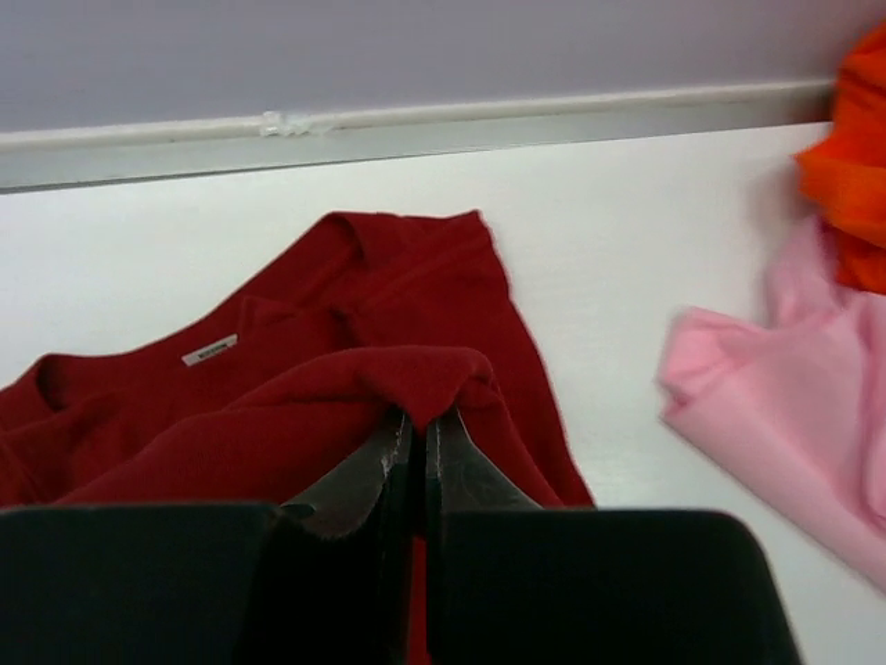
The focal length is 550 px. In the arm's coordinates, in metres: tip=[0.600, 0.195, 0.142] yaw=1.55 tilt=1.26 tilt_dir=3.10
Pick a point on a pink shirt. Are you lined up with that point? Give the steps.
Pink shirt: at (789, 402)
Going straight down, the gripper lands at: (426, 407)
Error right in the image ≈ 0.163 m
Error up in the image ≈ 0.023 m
Image right, in the arm's axes = (cos(yaw), sin(yaw)) = (cos(1.55), sin(1.55)) = (0.021, 1.000)
Image up, in the arm's axes = (-sin(yaw), cos(yaw)) = (-1.000, 0.021)
Move = error right × image right + error up × image up = 0.163 × (0.021, 1.000) + 0.023 × (-1.000, 0.021) = (-0.020, 0.163) m
New position = tip + move = (0.600, 0.195) + (-0.020, 0.163) = (0.580, 0.358) m
Distance to move = √((-0.020)² + 0.163²) = 0.164 m
Lined up (within 0.02 m)? 0.164 ≥ 0.02, so no
